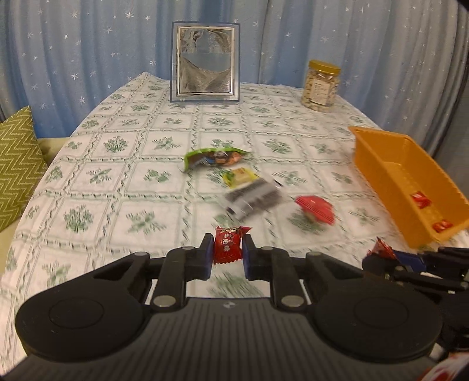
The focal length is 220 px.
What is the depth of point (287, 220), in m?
0.27
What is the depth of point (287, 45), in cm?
71.1
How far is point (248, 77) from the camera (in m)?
0.73
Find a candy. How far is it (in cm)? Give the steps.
Pixel: (228, 244)
Edge pixels: (232, 262), (233, 227)
Apparent size = √((233 - 232)² + (262 - 227)²) = 35 px
True size ≈ 2.5 cm
Depth = focal length · true size / apparent size = 220 · 2.5 / 35 = 15.7 cm
